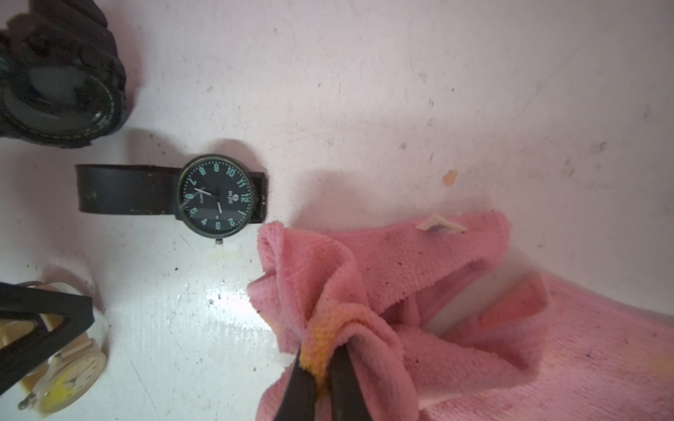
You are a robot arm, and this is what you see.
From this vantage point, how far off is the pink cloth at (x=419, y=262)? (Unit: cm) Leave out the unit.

10.7

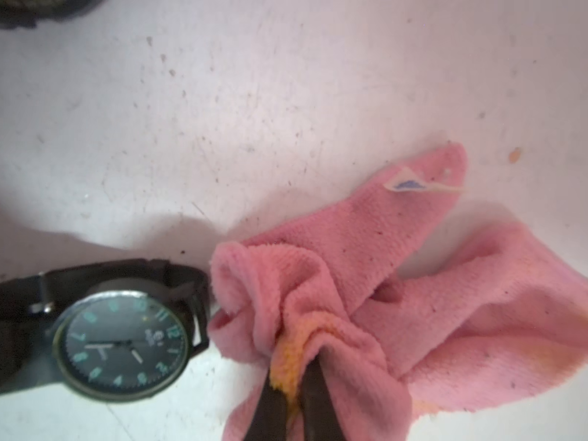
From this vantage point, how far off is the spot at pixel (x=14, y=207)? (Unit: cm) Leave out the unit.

8.7

